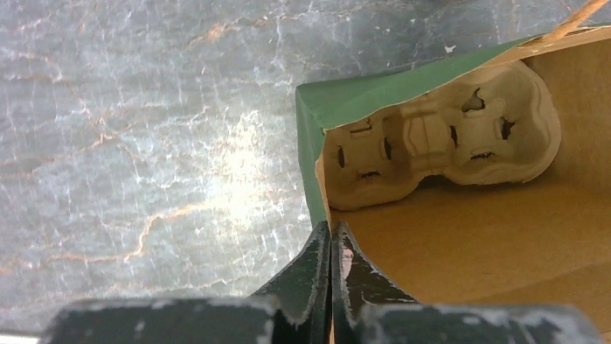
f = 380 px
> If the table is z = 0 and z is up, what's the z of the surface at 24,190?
It's 0.0 centimetres up.
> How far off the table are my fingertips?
The drop is 24.4 centimetres.
